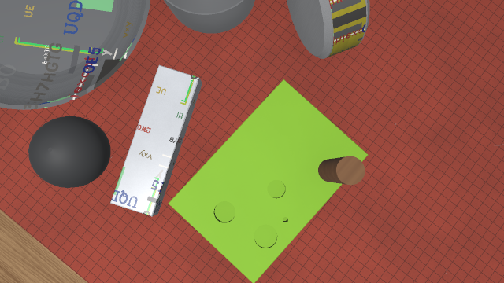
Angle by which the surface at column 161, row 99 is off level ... 0 deg
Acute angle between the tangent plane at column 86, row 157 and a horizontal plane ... 50 deg
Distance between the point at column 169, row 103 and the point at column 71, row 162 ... 9 centimetres
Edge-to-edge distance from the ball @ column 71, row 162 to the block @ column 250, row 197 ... 6 centimetres
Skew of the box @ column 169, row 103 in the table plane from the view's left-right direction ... 72 deg
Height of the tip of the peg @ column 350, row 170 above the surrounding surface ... 6 centimetres
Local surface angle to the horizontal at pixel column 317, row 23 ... 90 deg
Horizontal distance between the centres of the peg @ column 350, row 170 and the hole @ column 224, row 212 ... 9 centimetres
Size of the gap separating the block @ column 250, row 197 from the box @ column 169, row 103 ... 1 centimetre
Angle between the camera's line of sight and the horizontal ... 85 deg
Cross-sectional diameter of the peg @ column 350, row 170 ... 2 centimetres
